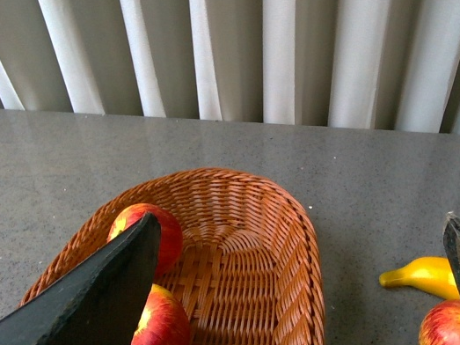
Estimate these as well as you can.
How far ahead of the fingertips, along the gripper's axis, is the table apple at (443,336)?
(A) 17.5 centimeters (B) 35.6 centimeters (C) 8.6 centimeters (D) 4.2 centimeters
(C) 8.6 centimeters
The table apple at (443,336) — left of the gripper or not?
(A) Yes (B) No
(B) No
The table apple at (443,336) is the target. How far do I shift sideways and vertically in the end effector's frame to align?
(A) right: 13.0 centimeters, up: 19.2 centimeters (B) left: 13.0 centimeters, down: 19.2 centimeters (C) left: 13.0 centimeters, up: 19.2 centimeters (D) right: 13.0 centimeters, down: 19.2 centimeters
(D) right: 13.0 centimeters, down: 19.2 centimeters
